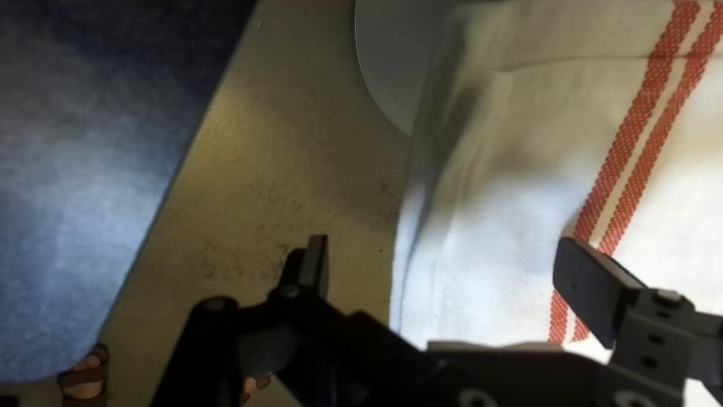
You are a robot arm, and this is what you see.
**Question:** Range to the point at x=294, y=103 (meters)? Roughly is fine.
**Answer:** 0.93 m

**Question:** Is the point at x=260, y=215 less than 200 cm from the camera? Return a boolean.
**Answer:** true

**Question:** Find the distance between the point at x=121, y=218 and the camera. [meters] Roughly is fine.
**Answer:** 0.09 m

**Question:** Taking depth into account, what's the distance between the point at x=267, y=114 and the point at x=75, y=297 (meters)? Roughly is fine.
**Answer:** 0.87 m

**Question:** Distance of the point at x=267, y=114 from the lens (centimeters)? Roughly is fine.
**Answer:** 93 cm

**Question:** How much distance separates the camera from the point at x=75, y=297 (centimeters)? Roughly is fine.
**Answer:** 10 cm

